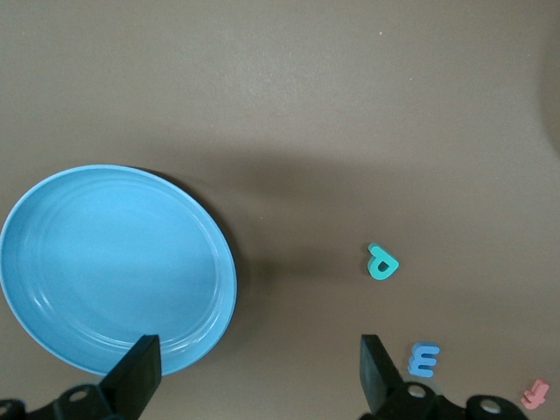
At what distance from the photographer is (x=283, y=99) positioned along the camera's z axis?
0.271 m

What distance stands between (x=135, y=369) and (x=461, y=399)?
36.2 cm

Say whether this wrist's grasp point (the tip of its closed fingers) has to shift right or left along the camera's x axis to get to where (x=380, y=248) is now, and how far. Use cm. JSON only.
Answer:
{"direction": "right", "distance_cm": 9.7}

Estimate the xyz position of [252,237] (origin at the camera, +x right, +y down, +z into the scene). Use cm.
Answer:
(-2.7, 2.1, 30.2)

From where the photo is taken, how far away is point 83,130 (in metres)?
0.275

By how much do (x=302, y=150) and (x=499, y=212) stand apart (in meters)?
0.184

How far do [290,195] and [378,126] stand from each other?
0.093 m

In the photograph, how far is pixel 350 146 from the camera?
28.2 centimetres

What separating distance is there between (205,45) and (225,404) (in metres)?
0.341

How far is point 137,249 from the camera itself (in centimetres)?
29.7

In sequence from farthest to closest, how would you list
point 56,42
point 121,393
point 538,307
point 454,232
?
point 538,307
point 454,232
point 56,42
point 121,393

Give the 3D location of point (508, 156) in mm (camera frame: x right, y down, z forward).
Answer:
(192, -49, 286)

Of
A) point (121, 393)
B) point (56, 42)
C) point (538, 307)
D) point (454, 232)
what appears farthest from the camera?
point (538, 307)

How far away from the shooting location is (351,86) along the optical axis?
26.9cm

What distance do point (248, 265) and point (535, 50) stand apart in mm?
292

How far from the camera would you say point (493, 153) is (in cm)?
28.5

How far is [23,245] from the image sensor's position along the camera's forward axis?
28.1 centimetres

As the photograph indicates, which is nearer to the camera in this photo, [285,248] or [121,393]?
[121,393]

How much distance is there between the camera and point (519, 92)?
27.2 cm

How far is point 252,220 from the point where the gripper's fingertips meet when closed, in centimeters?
14.5

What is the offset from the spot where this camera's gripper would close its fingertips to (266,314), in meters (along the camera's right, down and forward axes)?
(-0.005, 0.034, 0.159)

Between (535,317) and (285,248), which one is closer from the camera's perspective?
(285,248)

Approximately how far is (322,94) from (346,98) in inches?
0.79

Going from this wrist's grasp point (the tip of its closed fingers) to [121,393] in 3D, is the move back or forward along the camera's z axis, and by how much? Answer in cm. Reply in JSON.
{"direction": "back", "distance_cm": 4.9}

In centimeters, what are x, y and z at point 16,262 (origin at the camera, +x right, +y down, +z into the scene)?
(-22.4, 4.0, 28.2)

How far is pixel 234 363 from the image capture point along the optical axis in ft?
1.106

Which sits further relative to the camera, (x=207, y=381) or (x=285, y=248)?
(x=207, y=381)
